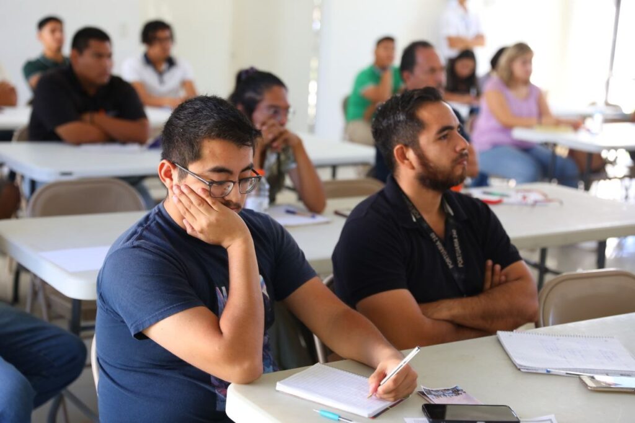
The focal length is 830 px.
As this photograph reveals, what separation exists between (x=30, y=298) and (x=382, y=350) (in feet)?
6.87

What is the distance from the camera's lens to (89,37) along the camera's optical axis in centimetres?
448

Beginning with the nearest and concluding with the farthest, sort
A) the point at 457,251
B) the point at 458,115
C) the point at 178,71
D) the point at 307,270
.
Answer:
the point at 307,270 < the point at 457,251 < the point at 458,115 < the point at 178,71

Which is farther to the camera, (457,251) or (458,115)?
(458,115)

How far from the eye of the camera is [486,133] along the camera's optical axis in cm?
599

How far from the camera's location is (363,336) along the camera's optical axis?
1825 mm

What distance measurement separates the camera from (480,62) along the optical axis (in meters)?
10.3

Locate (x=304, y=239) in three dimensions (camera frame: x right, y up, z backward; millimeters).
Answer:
(-46, -96, -2875)

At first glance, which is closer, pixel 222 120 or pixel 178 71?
pixel 222 120

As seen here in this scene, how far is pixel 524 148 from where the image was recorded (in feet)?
19.7

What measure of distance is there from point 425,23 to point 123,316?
28.5 ft

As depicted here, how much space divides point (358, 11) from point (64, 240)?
707 centimetres

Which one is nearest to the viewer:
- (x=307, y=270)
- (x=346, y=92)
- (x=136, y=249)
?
(x=136, y=249)

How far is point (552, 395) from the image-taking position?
165 cm

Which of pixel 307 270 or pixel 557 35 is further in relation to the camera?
pixel 557 35

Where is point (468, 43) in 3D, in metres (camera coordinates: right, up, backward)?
(1.75, 1.95, -9.60)

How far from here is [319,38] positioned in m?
9.23

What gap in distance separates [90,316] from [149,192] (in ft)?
5.09

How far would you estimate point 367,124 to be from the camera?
671 centimetres

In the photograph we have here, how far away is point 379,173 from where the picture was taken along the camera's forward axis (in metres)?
4.50

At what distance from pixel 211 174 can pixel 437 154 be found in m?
1.00

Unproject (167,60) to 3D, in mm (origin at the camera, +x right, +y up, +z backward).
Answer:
(-1226, 1232, -6750)

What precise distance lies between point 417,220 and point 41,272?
1120mm
